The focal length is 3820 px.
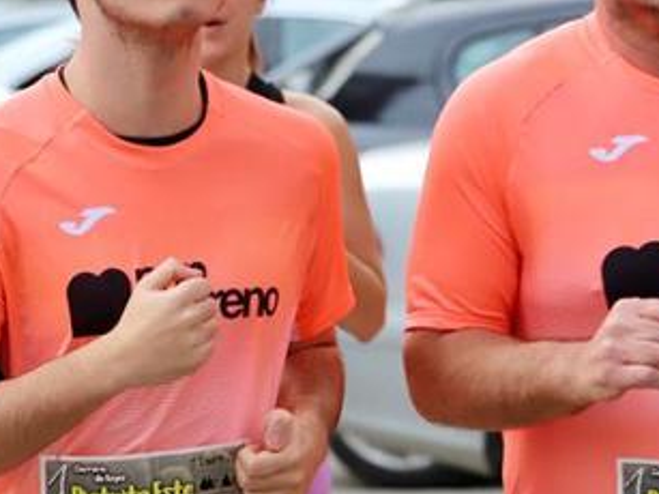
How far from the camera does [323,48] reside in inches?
516

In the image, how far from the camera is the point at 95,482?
15.3 ft

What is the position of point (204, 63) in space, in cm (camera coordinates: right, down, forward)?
(-22, -33, 685)

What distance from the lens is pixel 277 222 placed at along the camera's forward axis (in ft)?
15.6

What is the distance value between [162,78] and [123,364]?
43cm

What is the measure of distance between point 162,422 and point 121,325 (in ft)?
0.92

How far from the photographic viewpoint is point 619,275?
465 centimetres

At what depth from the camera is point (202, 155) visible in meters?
4.68

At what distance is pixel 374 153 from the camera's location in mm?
11728

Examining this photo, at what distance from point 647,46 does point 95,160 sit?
2.29 ft

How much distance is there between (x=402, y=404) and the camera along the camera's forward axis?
1145 centimetres

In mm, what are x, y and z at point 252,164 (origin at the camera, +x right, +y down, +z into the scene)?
(-95, -102, 4728)

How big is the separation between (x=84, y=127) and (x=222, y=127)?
0.60ft

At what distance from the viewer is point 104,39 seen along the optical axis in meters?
4.64

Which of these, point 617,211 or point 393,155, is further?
point 393,155

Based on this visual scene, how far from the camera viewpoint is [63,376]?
4447 mm

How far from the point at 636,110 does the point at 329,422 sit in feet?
1.85

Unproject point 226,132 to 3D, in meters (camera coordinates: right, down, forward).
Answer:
(-0.13, -0.14, 4.72)

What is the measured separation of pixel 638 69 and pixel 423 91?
24.1 feet

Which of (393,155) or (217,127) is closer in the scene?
(217,127)
